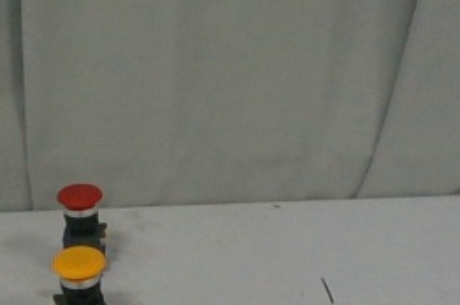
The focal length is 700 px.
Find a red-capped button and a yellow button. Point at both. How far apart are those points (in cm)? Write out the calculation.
Red-capped button: at (76, 197), depth ≈ 58.7 cm
Yellow button: at (76, 263), depth ≈ 49.4 cm
Offset across the image ≈ 5.5 cm
Depth offset = 58.7 - 49.4 = 9.3 cm
Straight-line distance = √(offset across the image² + depth offset²) = √(5.5² + 9.3²) = 10.8 cm
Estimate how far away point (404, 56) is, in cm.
62.6
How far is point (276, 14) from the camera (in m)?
0.599
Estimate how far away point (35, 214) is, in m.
0.717
